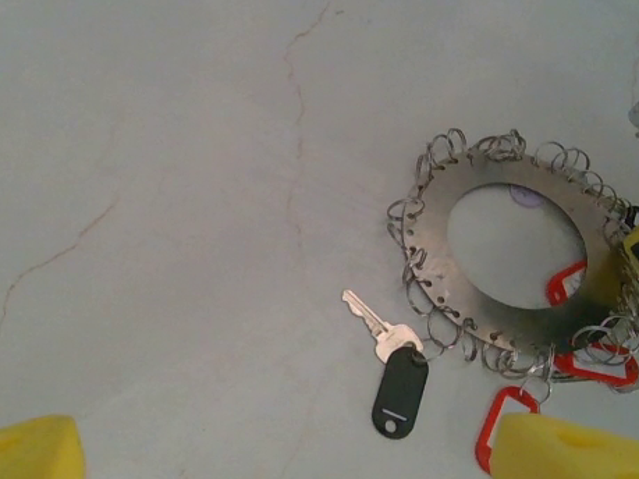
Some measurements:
Operator: What's farther from the viewpoint: the point at (429, 187) or the point at (198, 251)?
Robot: The point at (429, 187) is farther.
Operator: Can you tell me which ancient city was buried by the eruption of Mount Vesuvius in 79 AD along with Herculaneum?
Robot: Pompeii was buried along with Herculaneum when Mount Vesuvius erupted in 79 AD.
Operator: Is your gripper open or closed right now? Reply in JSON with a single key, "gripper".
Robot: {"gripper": "open"}
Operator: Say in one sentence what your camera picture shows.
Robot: A flat metal ring with many small wire rings around its edge lies on a pale, cracked surface, with a silvery key and several colored tags attached or nearby.
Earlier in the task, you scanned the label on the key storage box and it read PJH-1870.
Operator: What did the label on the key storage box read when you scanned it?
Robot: The label on the key storage box read PJH-1870.
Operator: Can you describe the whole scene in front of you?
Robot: A large metal ring fringed with small wire rings rests on a pale grey surface marked by thin brownish cracks. A silvery key with a black tag hangs off its lower left side, and red tags lie around its lower right. Two yellow gripper fingertips are visible at the bottom corners of the view.
